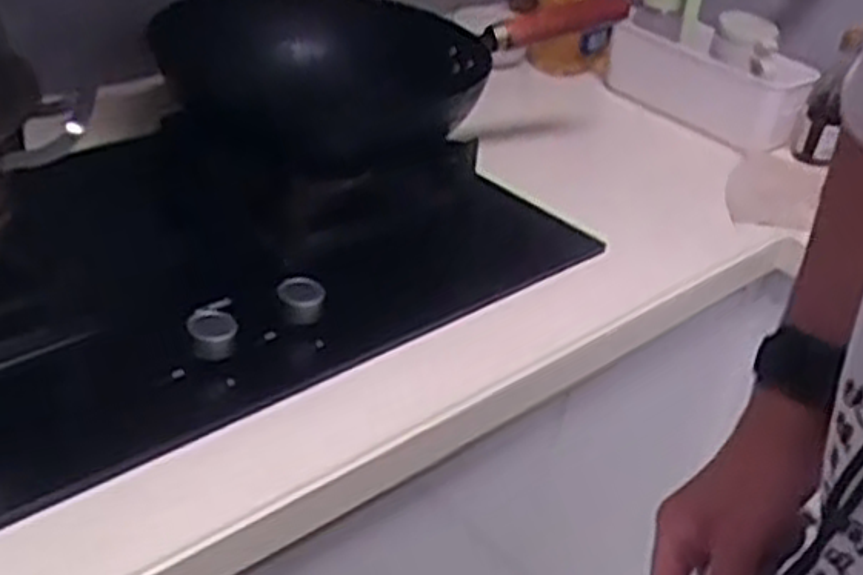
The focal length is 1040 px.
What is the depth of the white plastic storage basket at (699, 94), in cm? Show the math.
Edges: (608, 65), (805, 110)
Real span: about 24.7 cm
Span in pixels = sqrt((805 - 608)^2 + (110 - 65)^2) = 202 px
Distance = focal length * real span / span in pixels = 1040 * 24.7 / 202 = 127.2 cm
